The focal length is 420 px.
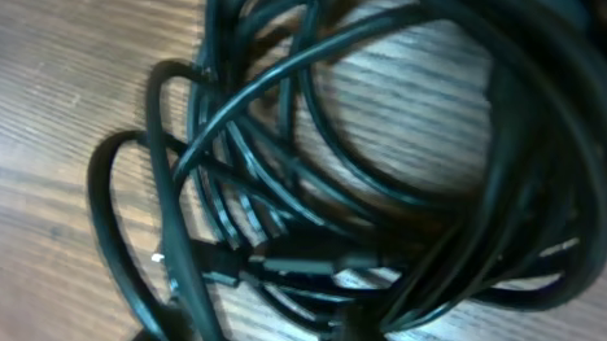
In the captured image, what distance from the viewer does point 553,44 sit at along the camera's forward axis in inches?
3.07

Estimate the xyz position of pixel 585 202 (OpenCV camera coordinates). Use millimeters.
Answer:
(53, 6, 83)

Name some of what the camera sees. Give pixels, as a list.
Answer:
- cables (405,130)

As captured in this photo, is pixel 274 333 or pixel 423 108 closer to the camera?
pixel 423 108

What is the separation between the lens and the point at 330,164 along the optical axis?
13.3 cm

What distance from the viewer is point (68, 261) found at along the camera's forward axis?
190mm

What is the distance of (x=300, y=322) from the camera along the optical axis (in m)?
0.137

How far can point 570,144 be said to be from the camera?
0.265 ft

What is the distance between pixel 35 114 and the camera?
6.76 inches

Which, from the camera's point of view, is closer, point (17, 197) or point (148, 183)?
point (148, 183)

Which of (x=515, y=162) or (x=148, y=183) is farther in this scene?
(x=148, y=183)

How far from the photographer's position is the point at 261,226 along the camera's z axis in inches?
5.50

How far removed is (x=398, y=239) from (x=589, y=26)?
69 mm

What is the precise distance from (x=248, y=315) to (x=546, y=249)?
0.105m

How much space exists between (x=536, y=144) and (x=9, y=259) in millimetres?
238

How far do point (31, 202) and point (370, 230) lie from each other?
0.159 metres

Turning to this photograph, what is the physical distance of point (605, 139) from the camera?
8.1cm

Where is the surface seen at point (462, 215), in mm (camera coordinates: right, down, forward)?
(44, 13, 121)
